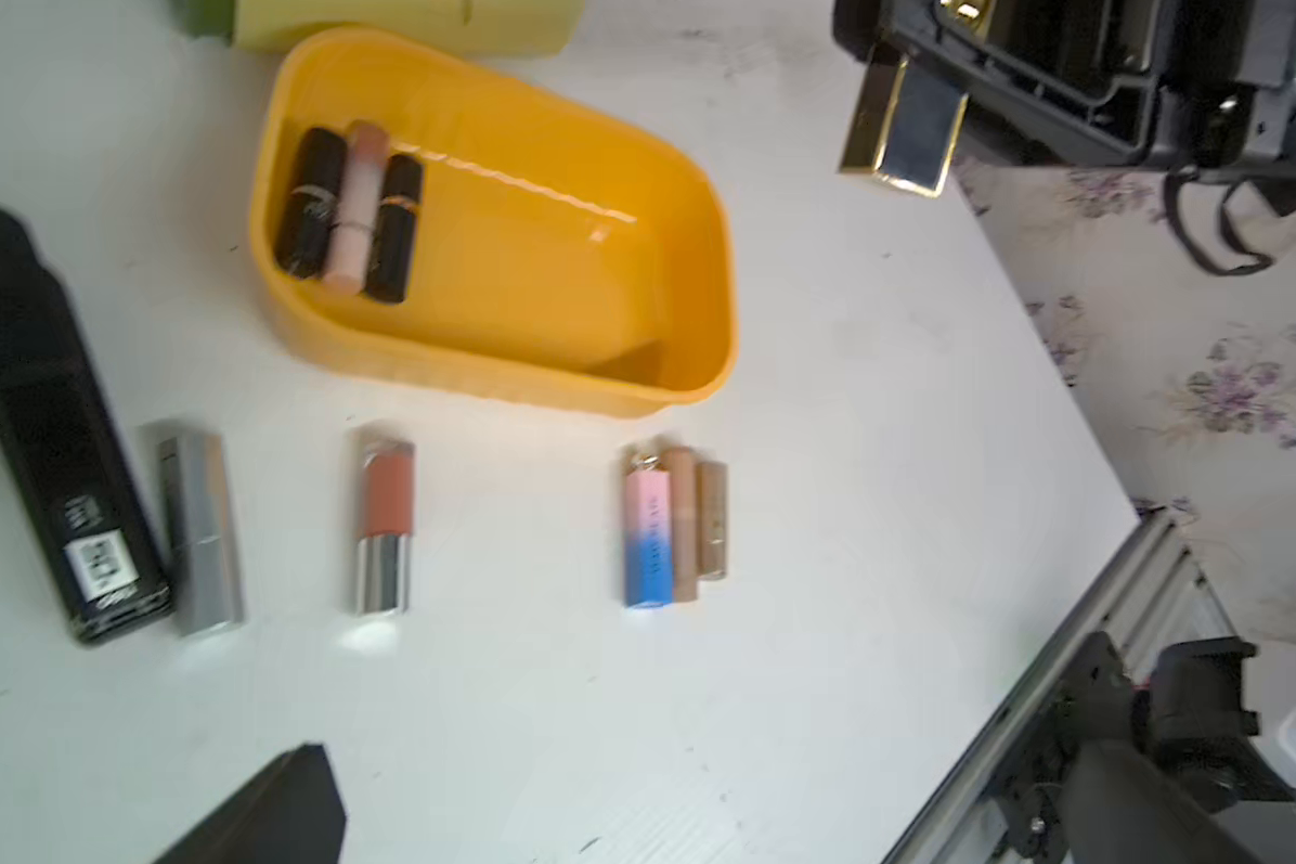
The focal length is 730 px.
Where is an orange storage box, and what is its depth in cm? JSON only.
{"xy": [545, 270], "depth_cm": 44.1}
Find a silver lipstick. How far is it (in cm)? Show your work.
Pixel: (204, 532)
Edges: (190, 429), (212, 629)
Apparent size = sqrt((212 - 190)^2 + (629 - 429)^2) = 201 px
Actual size ≈ 7.6 cm
Depth = focal length * actual size / apparent size = 730 * 7.6 / 201 = 27.6 cm
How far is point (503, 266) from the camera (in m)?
0.42
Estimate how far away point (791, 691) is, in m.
0.44
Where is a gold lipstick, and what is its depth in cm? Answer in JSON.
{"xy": [905, 124], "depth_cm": 19.9}
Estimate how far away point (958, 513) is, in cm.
58.7
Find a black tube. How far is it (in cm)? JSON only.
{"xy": [40, 430], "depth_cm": 25.2}
